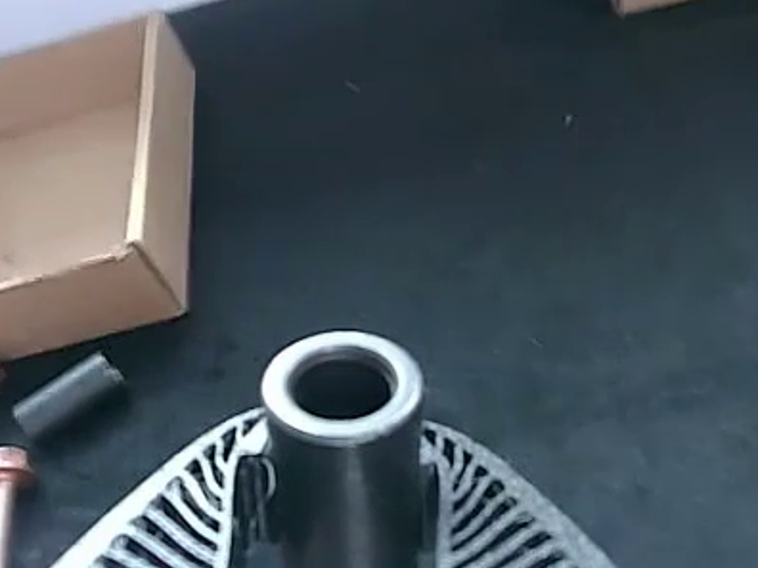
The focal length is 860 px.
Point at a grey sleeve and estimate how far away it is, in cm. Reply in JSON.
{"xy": [337, 473], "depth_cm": 10.3}
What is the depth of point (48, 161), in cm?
40.4
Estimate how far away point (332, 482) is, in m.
0.104
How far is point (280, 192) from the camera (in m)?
0.353
